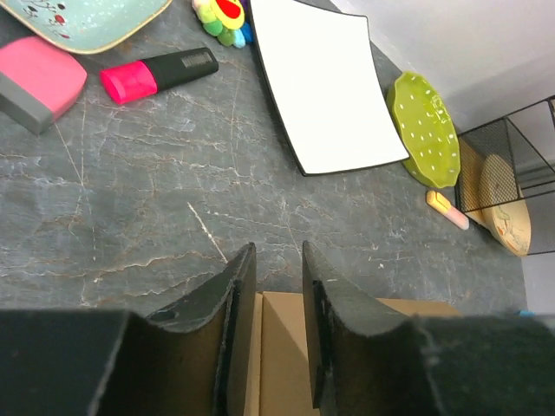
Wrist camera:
How far apart are the fingertips and the cardboard at (278, 392)?
1. 13 centimetres
2. 25 centimetres
Answer: 1. 13 centimetres
